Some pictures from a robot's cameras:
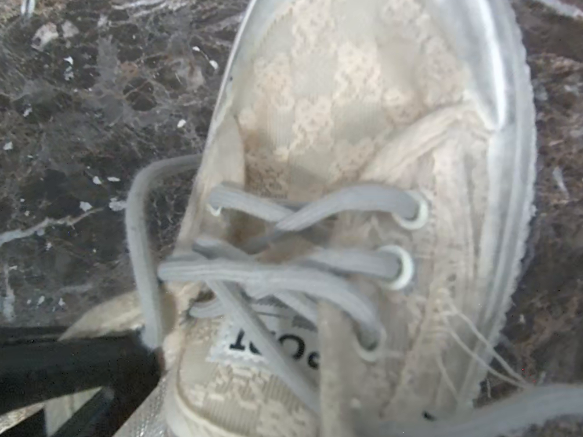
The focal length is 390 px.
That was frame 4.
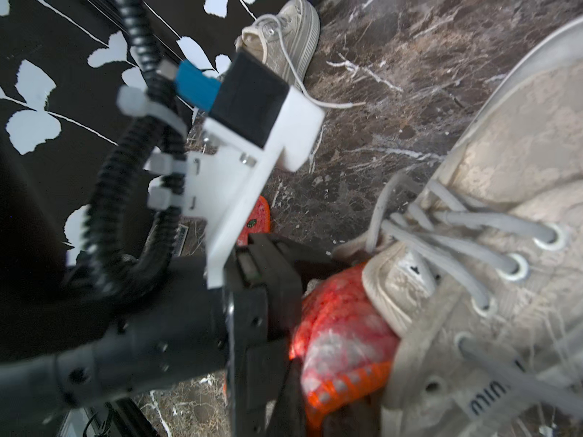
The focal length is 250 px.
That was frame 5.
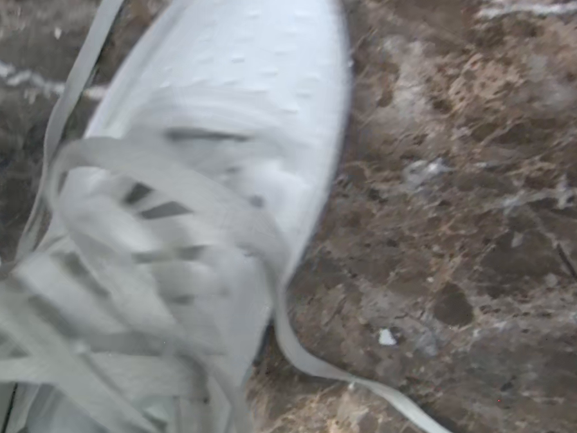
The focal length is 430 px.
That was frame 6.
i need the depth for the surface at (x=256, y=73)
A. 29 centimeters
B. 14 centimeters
B. 14 centimeters
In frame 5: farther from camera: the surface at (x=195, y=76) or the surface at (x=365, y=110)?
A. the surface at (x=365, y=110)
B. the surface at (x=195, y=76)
A. the surface at (x=365, y=110)
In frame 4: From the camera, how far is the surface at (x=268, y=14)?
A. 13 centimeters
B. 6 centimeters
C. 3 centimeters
A. 13 centimeters
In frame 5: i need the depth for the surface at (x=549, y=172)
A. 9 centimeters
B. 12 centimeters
A. 9 centimeters
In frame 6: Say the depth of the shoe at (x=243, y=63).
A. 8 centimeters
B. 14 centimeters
B. 14 centimeters
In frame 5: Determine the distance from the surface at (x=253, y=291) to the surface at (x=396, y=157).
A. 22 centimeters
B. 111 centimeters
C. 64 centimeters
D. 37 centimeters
A. 22 centimeters
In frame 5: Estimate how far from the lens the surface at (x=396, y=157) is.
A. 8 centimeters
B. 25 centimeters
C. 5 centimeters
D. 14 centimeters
B. 25 centimeters
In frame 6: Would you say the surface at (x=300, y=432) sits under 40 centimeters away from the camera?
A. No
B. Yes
B. Yes
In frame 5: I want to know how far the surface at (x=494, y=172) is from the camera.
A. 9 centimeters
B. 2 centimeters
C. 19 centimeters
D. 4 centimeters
A. 9 centimeters
